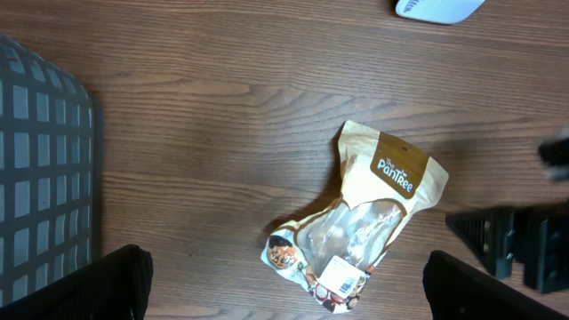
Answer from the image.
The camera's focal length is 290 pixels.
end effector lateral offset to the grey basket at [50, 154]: 196 millimetres to the left
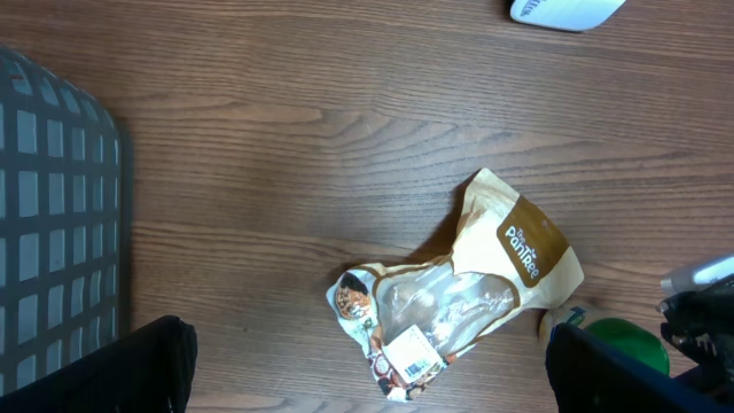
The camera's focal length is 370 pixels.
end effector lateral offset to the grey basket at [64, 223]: 197 millimetres to the left
